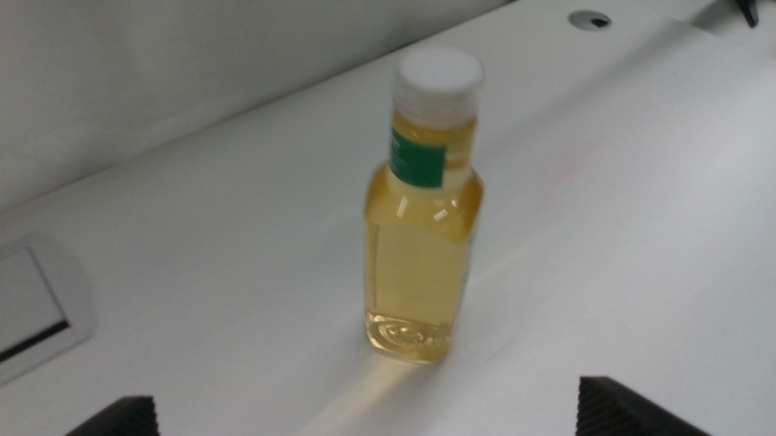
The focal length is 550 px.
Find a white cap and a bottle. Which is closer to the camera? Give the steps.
White cap: pixel (440, 74), depth ~ 21.0 cm
Bottle: pixel (424, 195), depth ~ 23.8 cm
Compare the depths: 21.0 < 23.8
Answer: white cap
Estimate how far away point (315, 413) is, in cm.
33.4
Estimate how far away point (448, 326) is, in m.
0.328
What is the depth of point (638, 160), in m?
0.459
